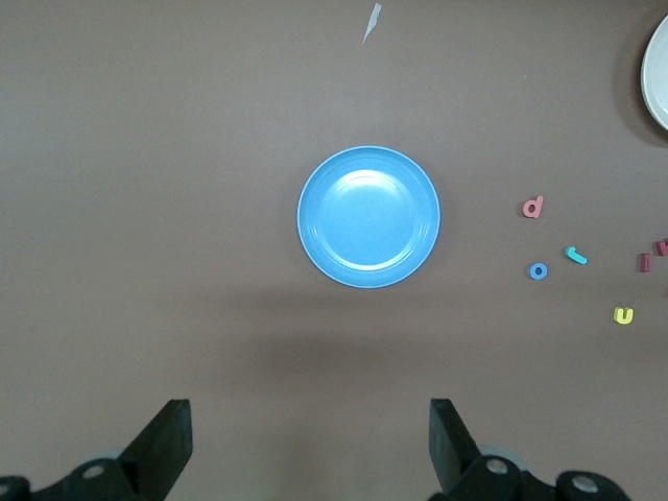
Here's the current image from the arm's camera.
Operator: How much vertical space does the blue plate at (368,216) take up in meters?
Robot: It stands 0.021 m high.
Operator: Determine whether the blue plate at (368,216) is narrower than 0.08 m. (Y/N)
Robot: N.
